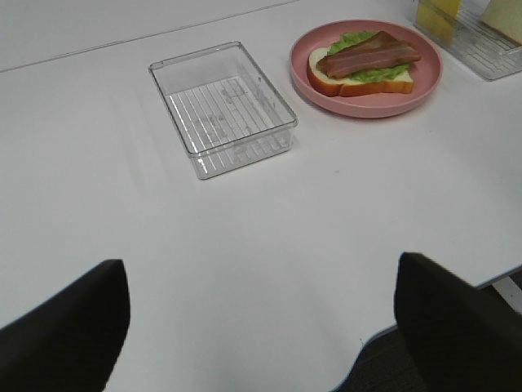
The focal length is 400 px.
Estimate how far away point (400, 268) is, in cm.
11.8
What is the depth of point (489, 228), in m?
0.41
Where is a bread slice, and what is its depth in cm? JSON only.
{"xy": [332, 87], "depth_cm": 54.5}
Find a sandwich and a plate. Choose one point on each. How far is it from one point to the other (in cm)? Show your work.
Sandwich: pixel (369, 61), depth ≈ 54.8 cm
Plate: pixel (426, 69), depth ≈ 56.4 cm
Gap across the image ≈ 8.5 cm
Depth gap = 56.4 - 54.8 = 1.6 cm
Straight-line distance = √(gap across the image² + depth gap²) = √(8.5² + 1.6²) = 8.6 cm
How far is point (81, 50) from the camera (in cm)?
65.5
